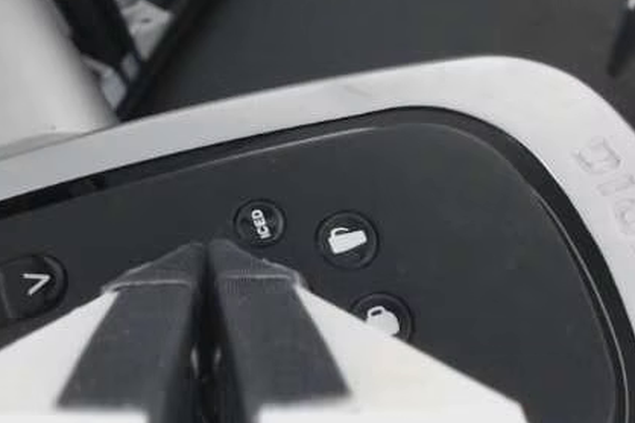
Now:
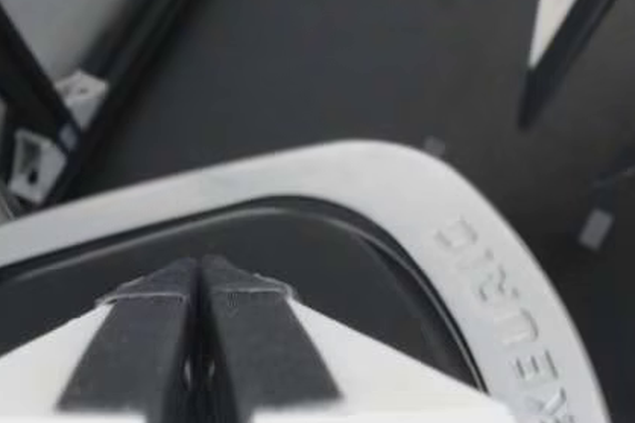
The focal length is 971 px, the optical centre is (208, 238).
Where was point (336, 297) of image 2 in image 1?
[476, 212]
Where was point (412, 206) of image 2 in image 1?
[552, 124]
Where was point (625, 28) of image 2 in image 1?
out of view
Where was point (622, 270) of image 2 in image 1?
out of view
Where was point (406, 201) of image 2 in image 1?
[545, 119]
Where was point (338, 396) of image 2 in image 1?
on the gripper
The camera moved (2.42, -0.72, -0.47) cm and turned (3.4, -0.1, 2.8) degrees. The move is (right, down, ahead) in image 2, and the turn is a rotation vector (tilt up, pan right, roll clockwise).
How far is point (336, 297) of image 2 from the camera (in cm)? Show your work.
Match in image 1: (476, 212)
Lens distortion: small
With the camera's turn undone = (476, 212) rotated by (-3.4, 0.1, -2.8) degrees = (478, 257)
Shift in x = 478 − 336 = 142 px
Pixels from centre = 478 − 208 = 270 px
Depth = (focal length × move right − pixels from centre × move ahead) ÷ shift = (971 × 2.42 − 270 × (-0.47)) ÷ 142 = (2349.82 − (-126.9)) ÷ 142 = 2476.72 ÷ 142 = 17.4 cm
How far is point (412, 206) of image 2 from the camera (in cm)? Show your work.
Match in image 1: (552, 124)
Lens distortion: small
With the camera's turn undone = (552, 124) rotated by (-3.4, 0.1, -2.8) degrees = (547, 165)
Shift in x = 547 − 412 = 135 px
Pixels from centre = 547 − 208 = 339 px
Depth = (focal length × move right − pixels from centre × move ahead) ÷ shift = (971 × 2.42 − 339 × (-0.47)) ÷ 135 = (2349.82 − (-159.33)) ÷ 135 = 2509.15 ÷ 135 = 18.6 cm
